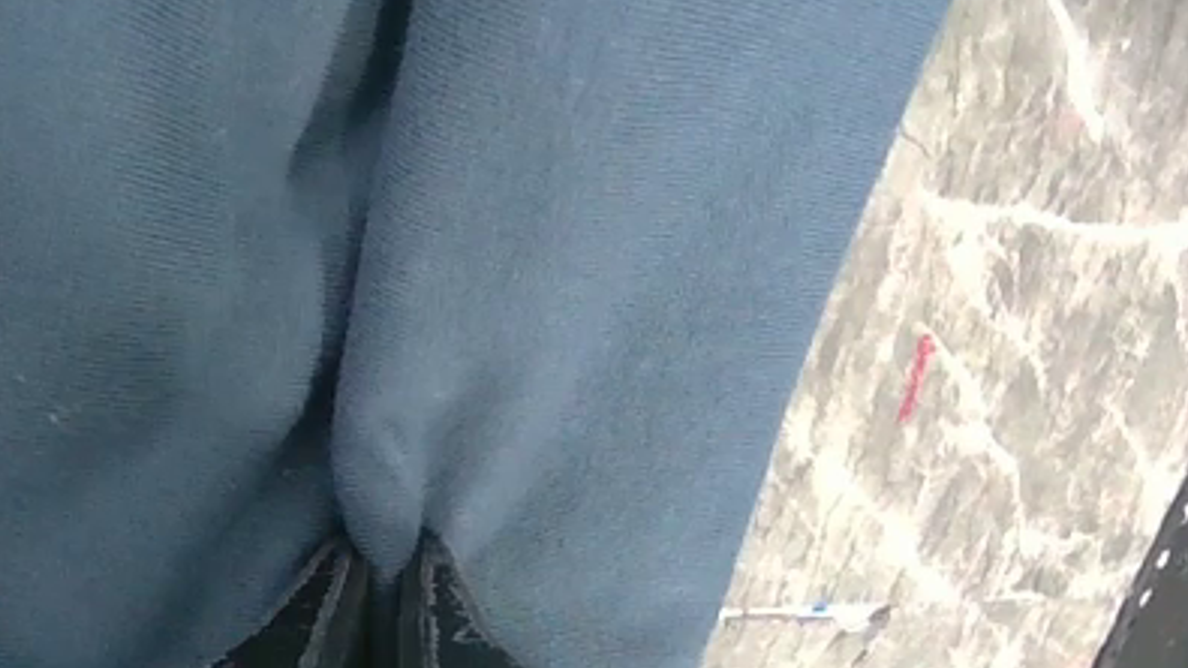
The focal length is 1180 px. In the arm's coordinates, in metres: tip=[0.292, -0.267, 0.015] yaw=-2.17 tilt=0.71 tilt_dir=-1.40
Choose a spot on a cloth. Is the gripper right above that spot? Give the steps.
Cloth: pixel (91, 151)
Spot straight below the gripper: (366, 540)
Error right in the picture ~ -0.031 m
Error up in the picture ~ 0.054 m
Picture right, in the arm's axes = (cos(yaw), sin(yaw)) = (cos(-2.17), sin(-2.17)) = (-0.564, -0.826)
Picture up, in the arm's axes = (-sin(yaw), cos(yaw)) = (0.826, -0.564)
Move = error right * picture right + error up * picture up = -0.031 * (-0.564, -0.826) + 0.054 * (0.826, -0.564) = (0.062, -0.005) m
Target = tip + move = (0.292, -0.267) + (0.062, -0.005) = (0.354, -0.272) m
Distance to move = sqrt(0.062**2 + (-0.005)**2) = 0.062 m
Lined up (within 0.02 m)? 0.062 >= 0.02, so no
